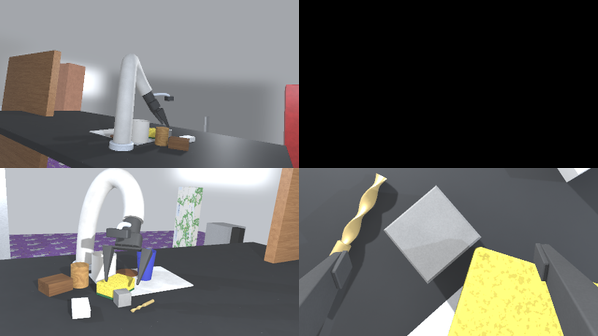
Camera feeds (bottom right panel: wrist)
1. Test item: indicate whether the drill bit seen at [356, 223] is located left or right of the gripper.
left
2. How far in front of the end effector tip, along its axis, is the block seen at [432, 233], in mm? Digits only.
23
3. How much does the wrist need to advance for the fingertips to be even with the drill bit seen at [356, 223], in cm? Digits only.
5.6
